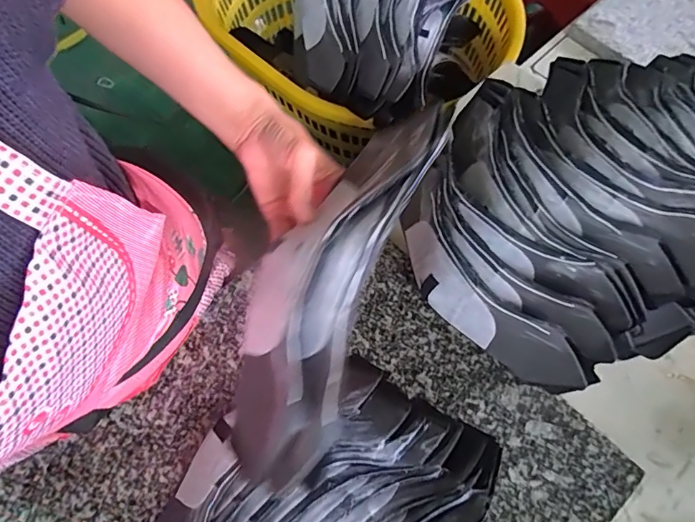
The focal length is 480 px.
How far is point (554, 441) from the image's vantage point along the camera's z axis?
0.49 metres

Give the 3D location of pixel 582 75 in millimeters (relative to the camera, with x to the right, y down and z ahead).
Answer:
(253, -200, 521)

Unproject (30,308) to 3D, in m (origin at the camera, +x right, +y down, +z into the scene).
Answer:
(-0.152, 0.023, 0.232)

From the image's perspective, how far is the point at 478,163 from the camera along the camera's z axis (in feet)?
1.70

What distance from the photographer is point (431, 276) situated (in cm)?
48.6

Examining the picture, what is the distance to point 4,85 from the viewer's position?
21.7 cm

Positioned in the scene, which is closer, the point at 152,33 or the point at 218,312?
the point at 152,33

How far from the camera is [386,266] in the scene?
576mm

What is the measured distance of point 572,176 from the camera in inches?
18.16

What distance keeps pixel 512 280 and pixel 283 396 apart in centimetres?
24.8

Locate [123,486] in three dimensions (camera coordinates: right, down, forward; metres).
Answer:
(-0.225, 0.227, 0.486)

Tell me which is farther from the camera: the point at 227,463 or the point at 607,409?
the point at 607,409

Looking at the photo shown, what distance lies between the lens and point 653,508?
479mm

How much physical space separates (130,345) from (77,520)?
8.89 inches

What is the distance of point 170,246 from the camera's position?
451 mm

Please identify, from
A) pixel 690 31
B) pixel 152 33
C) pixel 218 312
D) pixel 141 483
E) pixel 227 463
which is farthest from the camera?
pixel 690 31

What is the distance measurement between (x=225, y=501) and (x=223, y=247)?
30.2 centimetres

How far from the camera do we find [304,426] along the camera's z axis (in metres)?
0.32

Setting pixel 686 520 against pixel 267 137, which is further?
pixel 686 520

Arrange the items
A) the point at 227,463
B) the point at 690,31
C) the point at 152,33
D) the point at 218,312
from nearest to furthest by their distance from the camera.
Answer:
the point at 152,33 < the point at 227,463 < the point at 218,312 < the point at 690,31

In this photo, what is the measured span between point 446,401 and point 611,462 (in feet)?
0.56

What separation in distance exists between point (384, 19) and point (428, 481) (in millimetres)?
581

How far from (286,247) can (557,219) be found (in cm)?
26.6
